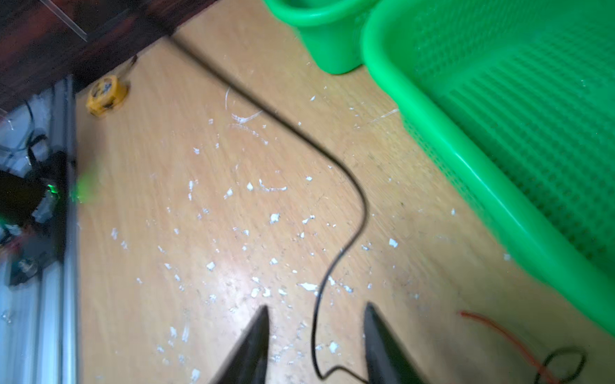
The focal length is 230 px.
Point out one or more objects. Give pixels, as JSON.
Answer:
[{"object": "black cable", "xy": [361, 193]}, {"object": "red cable", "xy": [520, 346]}]

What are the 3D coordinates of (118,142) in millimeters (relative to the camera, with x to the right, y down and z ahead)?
(-297, -74, 374)

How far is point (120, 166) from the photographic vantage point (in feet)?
1.145

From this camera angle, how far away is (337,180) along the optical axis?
0.242 meters

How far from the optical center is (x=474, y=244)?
0.185m

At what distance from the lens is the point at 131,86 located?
1.406 feet

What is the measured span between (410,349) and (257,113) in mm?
287

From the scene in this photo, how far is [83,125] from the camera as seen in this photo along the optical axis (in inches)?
16.60

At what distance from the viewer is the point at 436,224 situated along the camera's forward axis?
19.9 centimetres

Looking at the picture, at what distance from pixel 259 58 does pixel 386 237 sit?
1.026ft

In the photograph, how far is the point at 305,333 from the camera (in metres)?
0.197

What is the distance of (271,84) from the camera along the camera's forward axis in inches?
12.88

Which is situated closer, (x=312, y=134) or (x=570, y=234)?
(x=570, y=234)

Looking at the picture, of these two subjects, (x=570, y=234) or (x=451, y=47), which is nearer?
(x=570, y=234)

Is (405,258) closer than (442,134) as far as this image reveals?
No

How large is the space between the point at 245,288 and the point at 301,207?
9.0cm

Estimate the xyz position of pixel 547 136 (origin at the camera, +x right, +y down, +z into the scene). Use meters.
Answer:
(0.206, -0.045, 0.193)

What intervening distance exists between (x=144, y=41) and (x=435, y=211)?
66.2 cm
